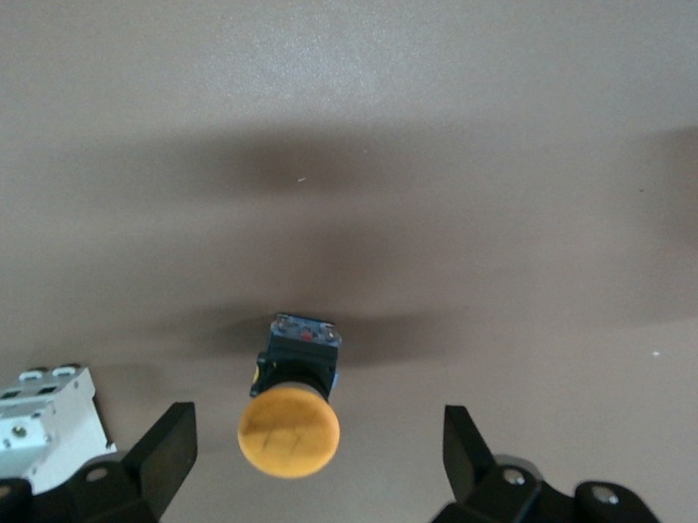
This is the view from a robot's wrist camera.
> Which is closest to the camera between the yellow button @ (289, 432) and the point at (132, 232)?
The yellow button @ (289, 432).
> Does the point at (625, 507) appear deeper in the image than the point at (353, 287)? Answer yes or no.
No.
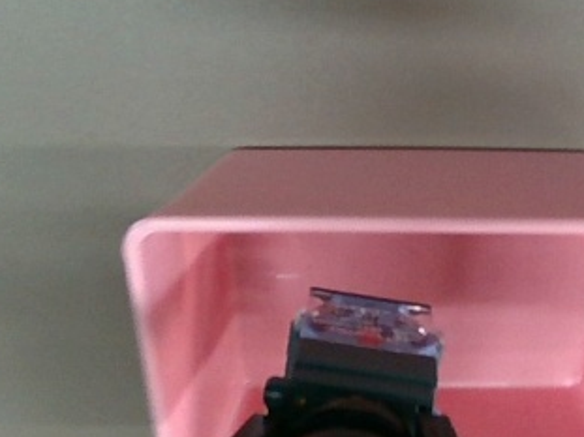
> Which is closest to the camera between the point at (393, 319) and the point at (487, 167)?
The point at (393, 319).
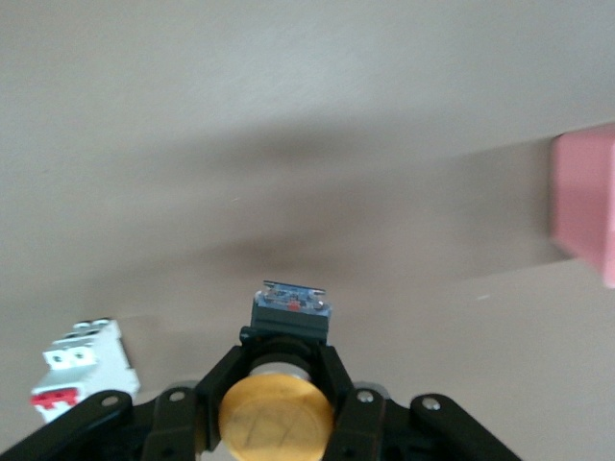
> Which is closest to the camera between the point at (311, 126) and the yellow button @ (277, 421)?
The yellow button @ (277, 421).
